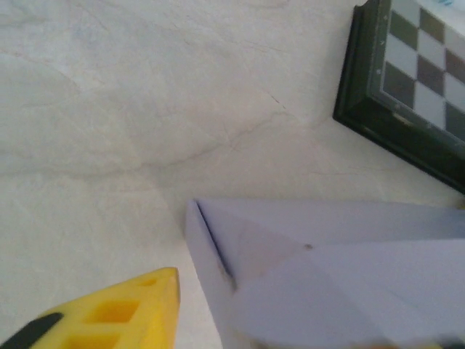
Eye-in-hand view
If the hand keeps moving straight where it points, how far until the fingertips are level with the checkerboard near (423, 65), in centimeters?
About 24.5 centimeters, forward only.
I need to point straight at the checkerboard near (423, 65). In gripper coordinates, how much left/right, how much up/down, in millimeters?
The gripper should go 203 millimeters to the right and 47 millimeters up.
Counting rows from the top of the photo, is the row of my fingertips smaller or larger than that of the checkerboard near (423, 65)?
The row number is larger for the fingertips.
